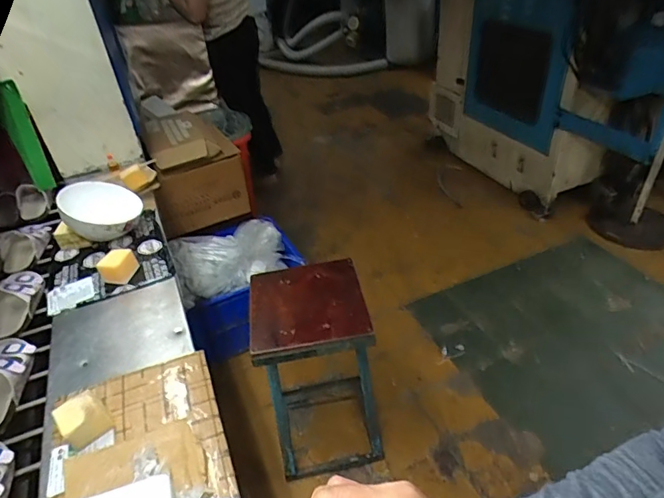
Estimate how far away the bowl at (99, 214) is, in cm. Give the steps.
Opposite edges: (57, 207), (143, 207)
True size ~ 20.2 cm
Size in the image = 143 - 57 = 86 px
Focal length ~ 450 px
Distance = focal length * true size / size in the image = 450 * 20.2 / 86 = 105.7 cm
